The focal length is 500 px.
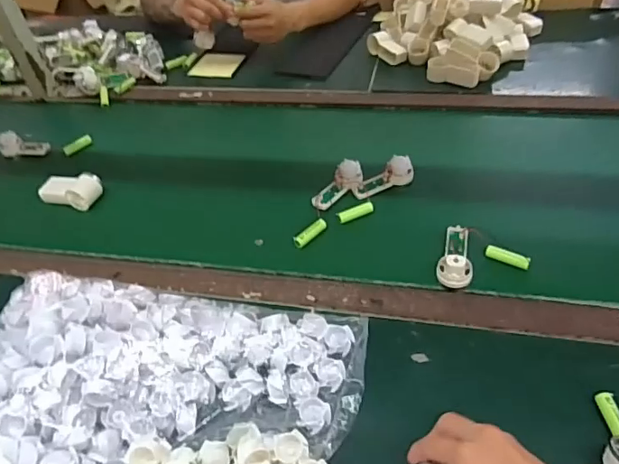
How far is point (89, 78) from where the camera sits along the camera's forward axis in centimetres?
101.0

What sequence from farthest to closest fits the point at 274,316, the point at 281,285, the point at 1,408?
the point at 281,285, the point at 274,316, the point at 1,408

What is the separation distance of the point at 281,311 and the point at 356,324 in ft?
0.275

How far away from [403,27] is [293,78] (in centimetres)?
24.2

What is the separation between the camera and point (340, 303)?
1.894ft

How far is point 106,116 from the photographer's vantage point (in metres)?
0.961

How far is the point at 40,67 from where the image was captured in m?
1.011

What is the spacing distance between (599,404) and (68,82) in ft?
3.547

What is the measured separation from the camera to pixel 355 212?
0.682 metres

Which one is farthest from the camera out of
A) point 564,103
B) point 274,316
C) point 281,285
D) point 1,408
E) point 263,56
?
point 263,56

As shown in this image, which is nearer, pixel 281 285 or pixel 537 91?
pixel 281 285

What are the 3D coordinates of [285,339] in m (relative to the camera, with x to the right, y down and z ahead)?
(-0.025, 0.111, 0.515)

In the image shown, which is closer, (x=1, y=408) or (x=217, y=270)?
(x=1, y=408)

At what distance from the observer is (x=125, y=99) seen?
0.999m

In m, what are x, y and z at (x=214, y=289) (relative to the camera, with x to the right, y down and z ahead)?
(-0.116, 0.070, 0.612)

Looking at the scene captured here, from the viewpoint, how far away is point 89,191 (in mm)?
753

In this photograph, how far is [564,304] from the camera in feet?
1.819

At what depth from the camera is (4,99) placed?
3.548 ft

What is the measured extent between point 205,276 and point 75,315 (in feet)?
0.528

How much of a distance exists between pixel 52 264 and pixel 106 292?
0.170 metres

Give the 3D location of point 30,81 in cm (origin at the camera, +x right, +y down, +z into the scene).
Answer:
(-55.8, -30.0, 100.4)

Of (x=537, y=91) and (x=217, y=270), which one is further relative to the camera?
(x=537, y=91)

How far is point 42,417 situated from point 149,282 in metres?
0.217
